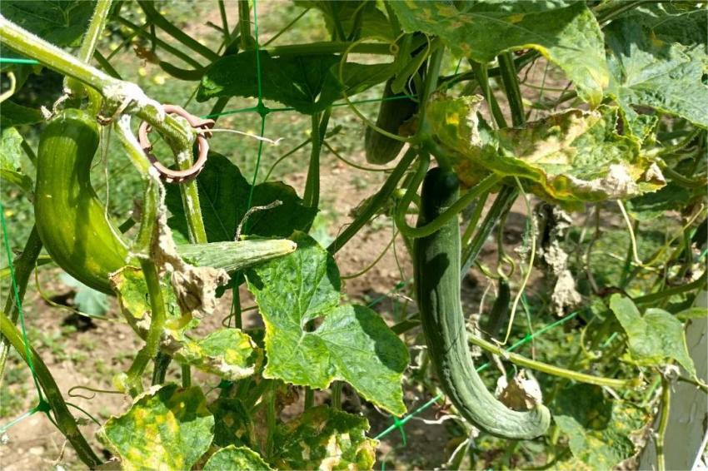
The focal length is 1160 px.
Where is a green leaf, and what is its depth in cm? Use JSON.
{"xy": [547, 152], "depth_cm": 96.5}
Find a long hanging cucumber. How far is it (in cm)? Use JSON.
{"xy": [453, 319], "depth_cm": 105.1}
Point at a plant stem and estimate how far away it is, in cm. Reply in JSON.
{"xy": [552, 367], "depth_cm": 123.5}
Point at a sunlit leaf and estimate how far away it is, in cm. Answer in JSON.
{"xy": [330, 330], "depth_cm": 96.6}
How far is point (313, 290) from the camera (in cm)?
98.0
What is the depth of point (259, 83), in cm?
100.7
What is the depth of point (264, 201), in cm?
106.7
